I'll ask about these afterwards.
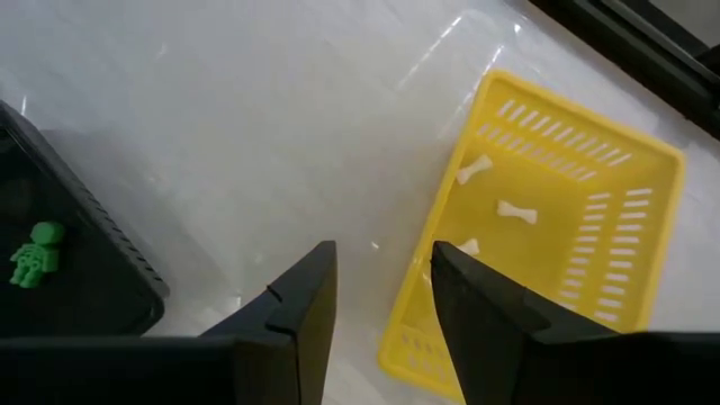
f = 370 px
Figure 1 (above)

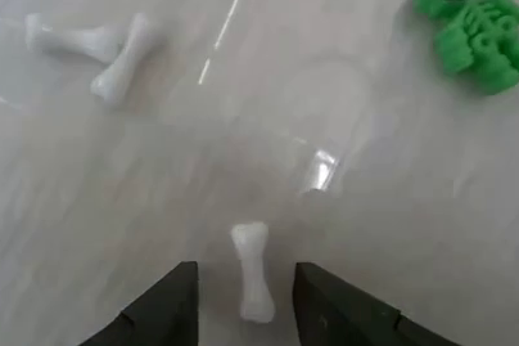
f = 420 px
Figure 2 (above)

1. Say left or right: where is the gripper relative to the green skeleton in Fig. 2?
left
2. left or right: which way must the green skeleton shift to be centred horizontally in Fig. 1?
right
